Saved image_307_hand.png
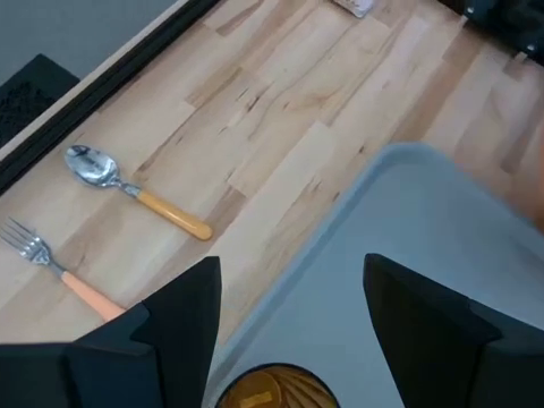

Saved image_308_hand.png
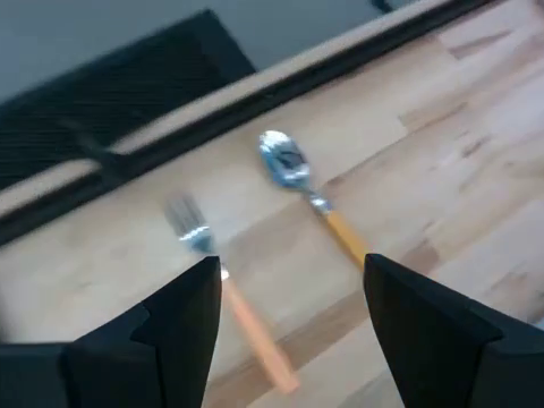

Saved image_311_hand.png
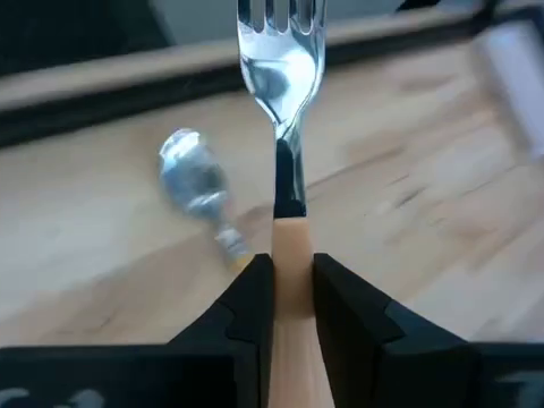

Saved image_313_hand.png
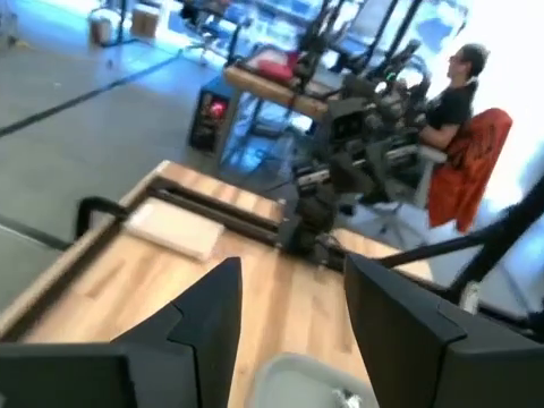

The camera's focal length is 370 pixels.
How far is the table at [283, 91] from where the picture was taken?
2049mm
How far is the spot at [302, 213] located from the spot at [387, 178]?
309mm
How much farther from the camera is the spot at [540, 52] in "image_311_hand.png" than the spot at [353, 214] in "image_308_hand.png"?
175mm
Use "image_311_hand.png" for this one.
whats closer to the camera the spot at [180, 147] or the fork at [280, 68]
the fork at [280, 68]
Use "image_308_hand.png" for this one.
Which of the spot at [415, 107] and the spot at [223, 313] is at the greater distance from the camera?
the spot at [415, 107]
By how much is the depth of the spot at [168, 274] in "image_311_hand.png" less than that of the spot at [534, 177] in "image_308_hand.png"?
174mm
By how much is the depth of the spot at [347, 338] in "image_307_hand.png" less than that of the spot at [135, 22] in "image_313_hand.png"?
4316mm
